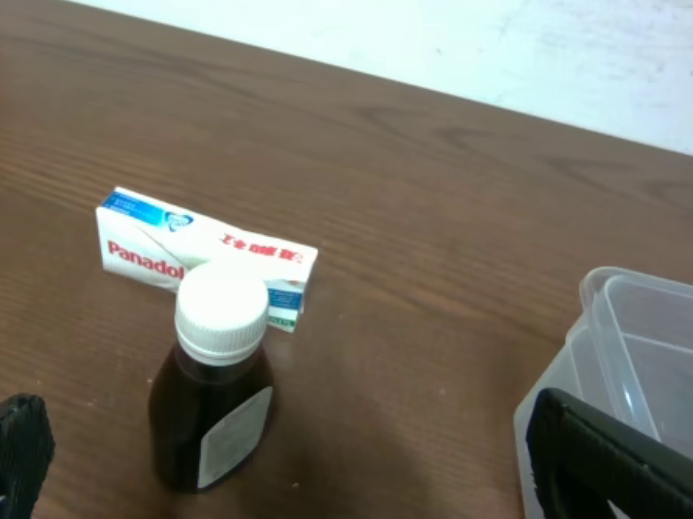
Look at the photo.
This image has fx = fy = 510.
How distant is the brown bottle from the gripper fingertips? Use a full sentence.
The gap from the gripper tips to the brown bottle is around 8.0 cm.
